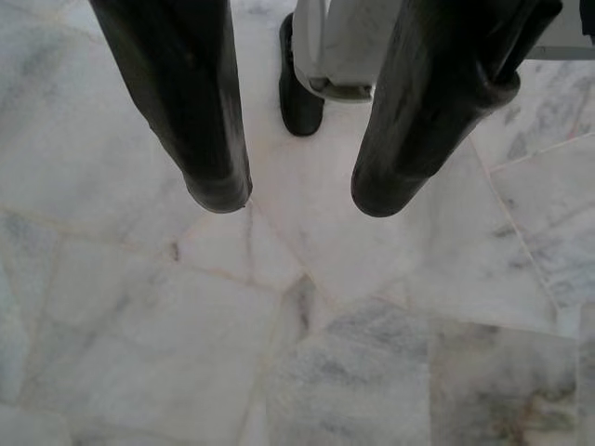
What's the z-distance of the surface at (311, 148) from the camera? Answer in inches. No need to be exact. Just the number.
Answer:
24
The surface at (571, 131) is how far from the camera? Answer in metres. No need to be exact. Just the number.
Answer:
0.67
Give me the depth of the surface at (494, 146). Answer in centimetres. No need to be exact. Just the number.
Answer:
66
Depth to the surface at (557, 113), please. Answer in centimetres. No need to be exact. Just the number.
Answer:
67
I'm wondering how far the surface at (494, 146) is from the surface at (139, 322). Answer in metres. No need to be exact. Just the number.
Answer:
0.70
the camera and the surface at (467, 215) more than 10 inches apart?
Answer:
Yes.
